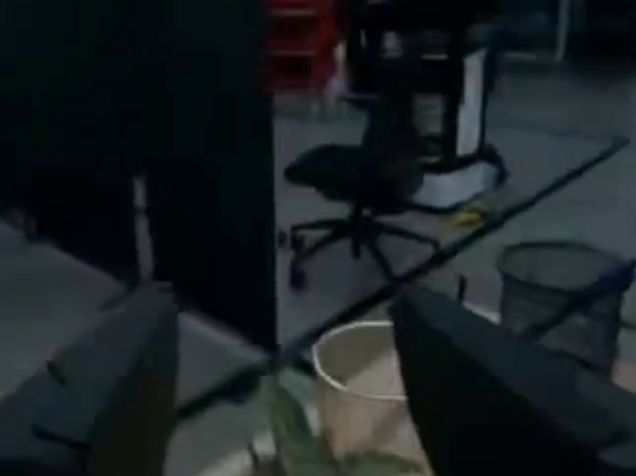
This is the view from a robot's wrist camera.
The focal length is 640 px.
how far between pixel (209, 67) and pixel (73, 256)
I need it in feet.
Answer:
4.8
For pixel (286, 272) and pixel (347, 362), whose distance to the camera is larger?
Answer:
pixel (286, 272)
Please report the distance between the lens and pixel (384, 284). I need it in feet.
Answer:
8.5
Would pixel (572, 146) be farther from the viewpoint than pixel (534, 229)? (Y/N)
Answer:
Y.
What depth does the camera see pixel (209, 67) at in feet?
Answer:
5.9
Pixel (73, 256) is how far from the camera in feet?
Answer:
9.4
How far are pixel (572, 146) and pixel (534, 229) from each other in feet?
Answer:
4.6
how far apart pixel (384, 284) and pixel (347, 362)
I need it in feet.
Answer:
7.3
